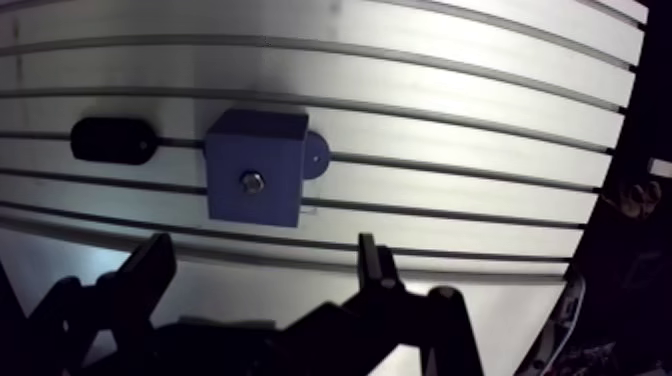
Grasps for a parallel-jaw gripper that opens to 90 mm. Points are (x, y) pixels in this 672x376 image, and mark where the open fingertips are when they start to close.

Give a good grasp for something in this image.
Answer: [[111, 108], [116, 168]]

